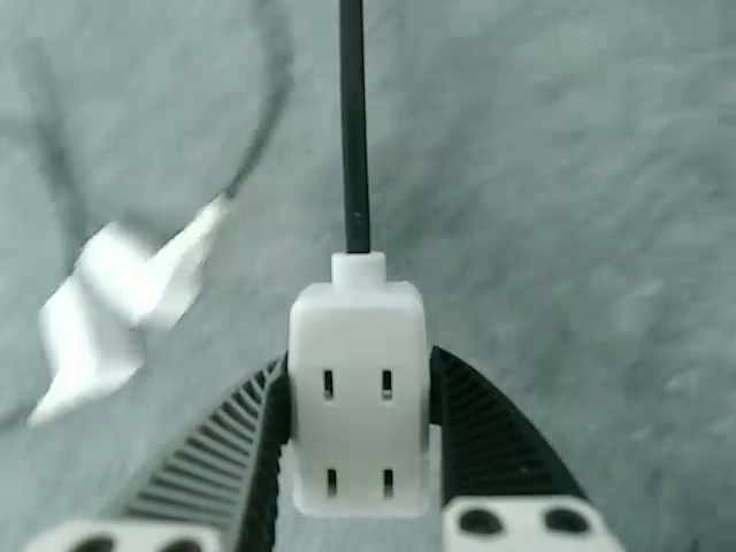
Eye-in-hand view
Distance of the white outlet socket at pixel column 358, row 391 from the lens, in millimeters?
116 millimeters
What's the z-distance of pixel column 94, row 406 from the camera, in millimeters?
234 millimeters
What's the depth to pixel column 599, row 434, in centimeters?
18.3 centimeters
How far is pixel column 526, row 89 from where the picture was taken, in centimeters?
17.5 centimeters
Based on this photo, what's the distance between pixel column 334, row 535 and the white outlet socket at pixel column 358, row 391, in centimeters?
12.5 centimeters
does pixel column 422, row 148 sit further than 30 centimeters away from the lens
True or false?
false
